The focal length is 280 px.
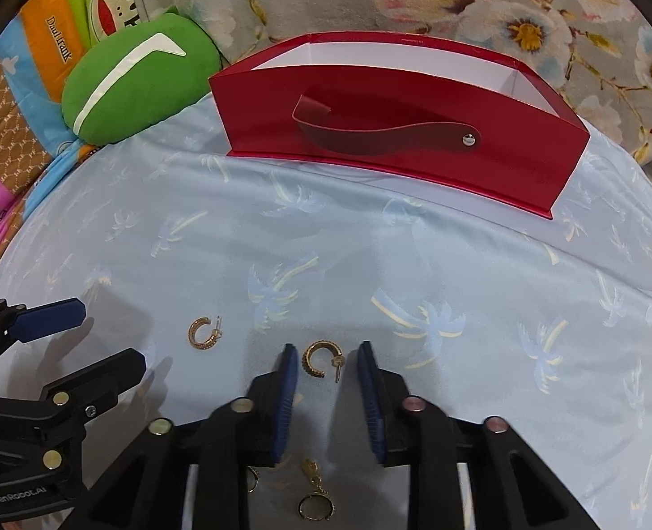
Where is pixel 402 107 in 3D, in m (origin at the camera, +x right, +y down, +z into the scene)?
(0.055, -0.116, 0.174)

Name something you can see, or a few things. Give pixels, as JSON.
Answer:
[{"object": "dangling ring earring", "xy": [316, 494]}]

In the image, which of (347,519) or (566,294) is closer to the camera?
(347,519)

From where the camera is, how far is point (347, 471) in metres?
0.091

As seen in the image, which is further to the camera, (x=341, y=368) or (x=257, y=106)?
(x=257, y=106)

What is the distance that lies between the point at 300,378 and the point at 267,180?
0.154 meters

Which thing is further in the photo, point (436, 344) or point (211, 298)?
point (211, 298)

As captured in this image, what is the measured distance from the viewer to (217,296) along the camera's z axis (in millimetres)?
150

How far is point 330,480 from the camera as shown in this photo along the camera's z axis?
0.290ft

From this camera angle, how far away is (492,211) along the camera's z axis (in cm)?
19.0

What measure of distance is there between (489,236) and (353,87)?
14.2cm

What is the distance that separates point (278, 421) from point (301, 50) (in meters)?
0.447

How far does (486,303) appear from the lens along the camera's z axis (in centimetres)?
13.6

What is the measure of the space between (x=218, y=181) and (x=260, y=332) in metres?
0.153

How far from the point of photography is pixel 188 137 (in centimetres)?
31.9

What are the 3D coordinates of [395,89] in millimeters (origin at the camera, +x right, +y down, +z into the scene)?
(49, -125, 164)

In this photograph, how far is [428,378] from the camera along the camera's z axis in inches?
4.51

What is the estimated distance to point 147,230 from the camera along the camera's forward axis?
7.70 inches
